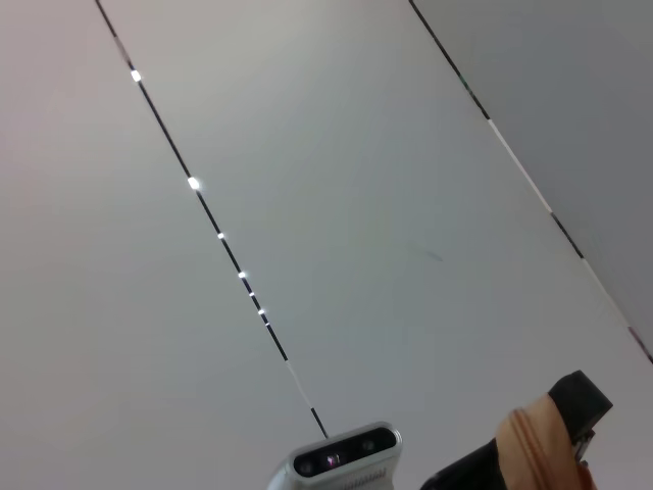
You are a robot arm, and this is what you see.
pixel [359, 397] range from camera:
0.75 m
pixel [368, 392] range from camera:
0.76 m
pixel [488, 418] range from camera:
0.75 m
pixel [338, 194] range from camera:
0.81 m
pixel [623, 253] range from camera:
0.72 m
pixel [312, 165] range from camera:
0.82 m
